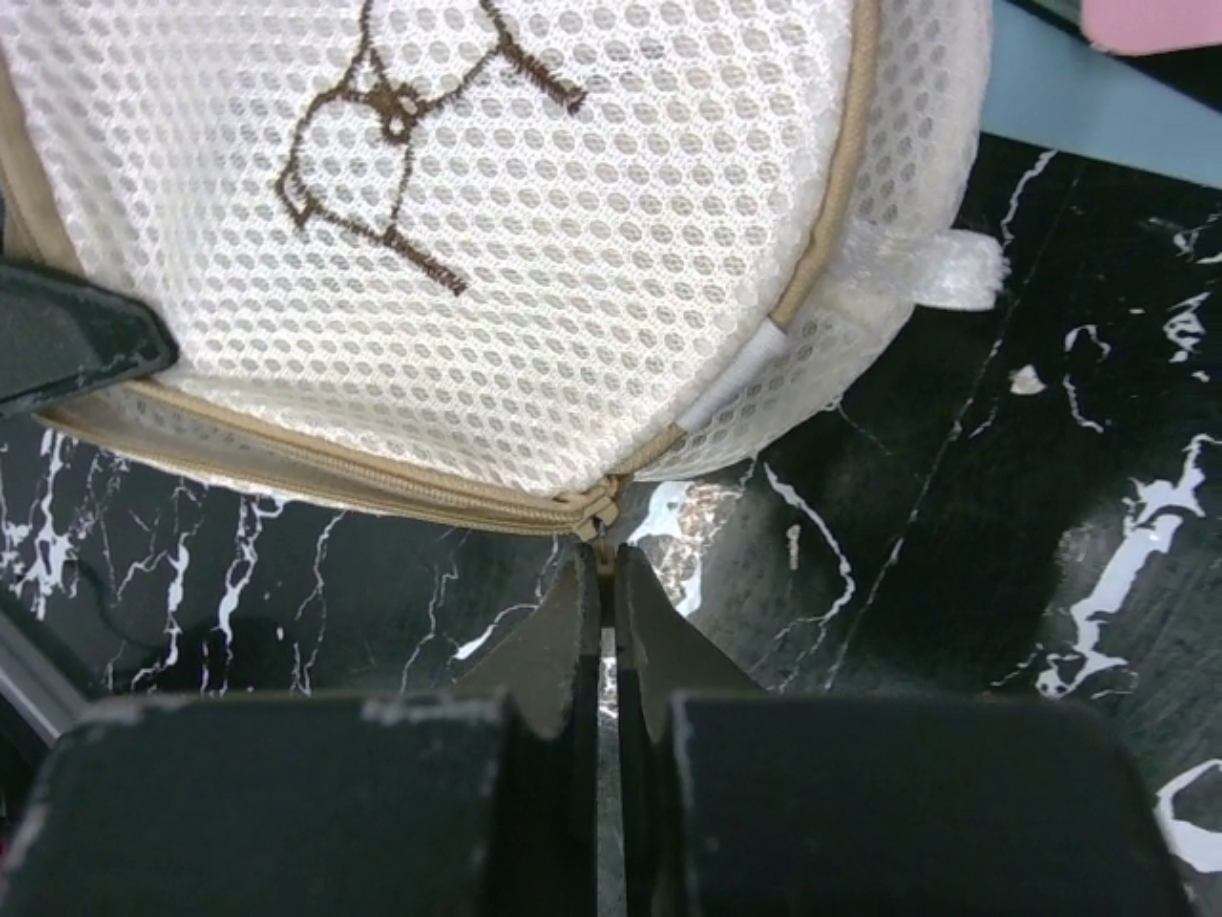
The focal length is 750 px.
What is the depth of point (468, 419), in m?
0.137
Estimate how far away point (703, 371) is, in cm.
12.3
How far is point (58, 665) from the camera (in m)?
0.353
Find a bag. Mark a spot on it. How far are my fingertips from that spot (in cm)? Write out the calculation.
Where the fingertips would meet: pixel (609, 564), depth ≈ 14.9 cm
Bag: pixel (482, 262), depth ≈ 12.7 cm
Ahead = object depth - fingertip depth = 12.7 - 14.9 = -2.2 cm
Right of the fingertips ≈ -2.1 cm
Down from the fingertips ≈ -5.4 cm
Distance = √(ahead² + right² + down²) = √((-2.2)² + (-2.1)² + (-5.4)²) = 6.2 cm
